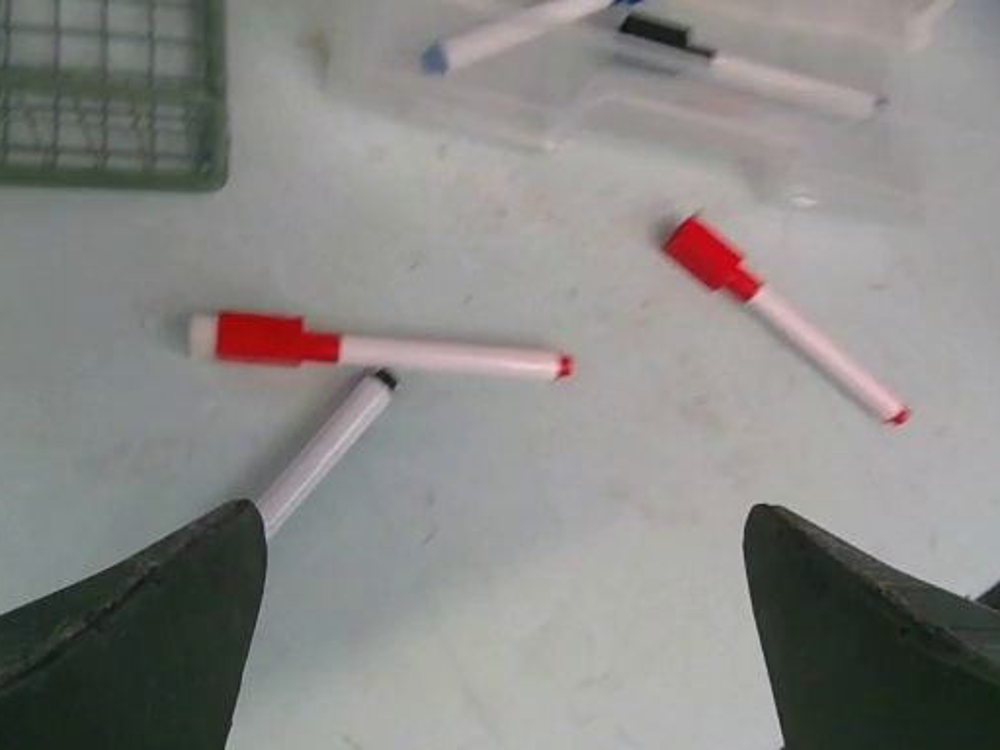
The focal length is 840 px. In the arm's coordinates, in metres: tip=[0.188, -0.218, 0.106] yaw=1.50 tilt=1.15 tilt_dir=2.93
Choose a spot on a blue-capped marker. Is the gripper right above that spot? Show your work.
Blue-capped marker: pixel (575, 2)
Spot straight below the gripper: (402, 567)
Gap right in the image ~ 0.052 m
Gap up in the image ~ 0.190 m
Image right, in the arm's axes = (cos(yaw), sin(yaw)) = (cos(1.50), sin(1.50)) = (0.071, 0.997)
Image up, in the arm's axes = (-sin(yaw), cos(yaw)) = (-0.997, 0.071)
Move = gap right * image right + gap up * image up = 0.052 * (0.071, 0.997) + 0.190 * (-0.997, 0.071) = (-0.186, 0.065) m
New position = tip + move = (0.188, -0.218) + (-0.186, 0.065) = (0.002, -0.153) m
Length of the move = sqrt((-0.186)**2 + 0.065**2) = 0.197 m
Lined up (within 0.02 m)? 0.197 >= 0.02, so no
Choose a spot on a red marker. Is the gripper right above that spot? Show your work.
Red marker: pixel (696, 247)
Spot straight below the gripper: (402, 567)
Gap right in the image ~ 0.095 m
Gap up in the image ~ 0.107 m
Image right, in the arm's axes = (cos(yaw), sin(yaw)) = (cos(1.50), sin(1.50)) = (0.071, 0.997)
Image up, in the arm's axes = (-sin(yaw), cos(yaw)) = (-0.997, 0.071)
Move = gap right * image right + gap up * image up = 0.095 * (0.071, 0.997) + 0.107 * (-0.997, 0.071) = (-0.100, 0.102) m
New position = tip + move = (0.188, -0.218) + (-0.100, 0.102) = (0.088, -0.116) m
Length of the move = sqrt((-0.100)**2 + 0.102**2) = 0.143 m
Lined up (within 0.02 m)? 0.143 >= 0.02, so no
